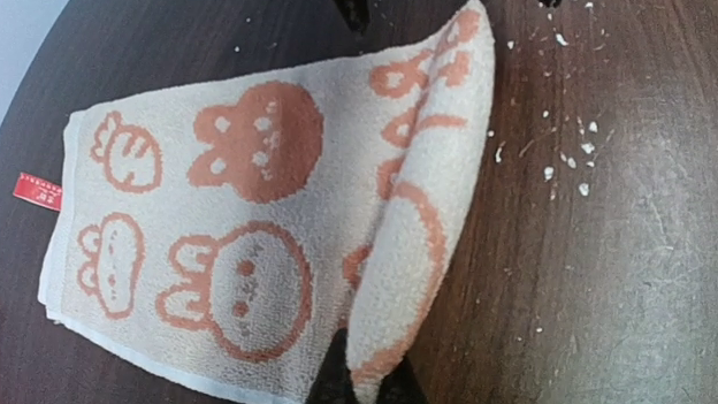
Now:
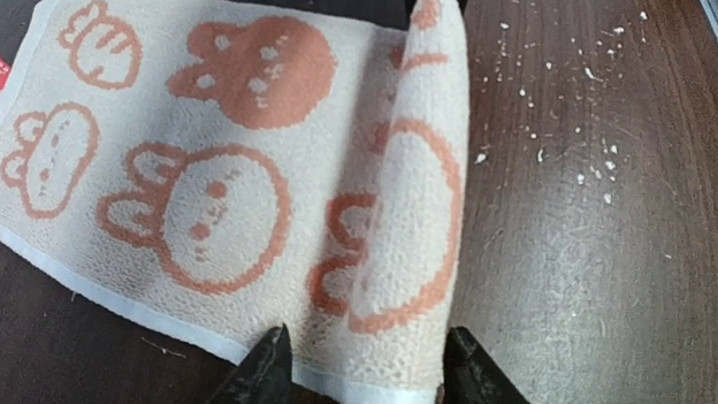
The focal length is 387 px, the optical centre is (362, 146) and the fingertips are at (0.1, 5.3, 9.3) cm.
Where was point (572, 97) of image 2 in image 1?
[539, 75]
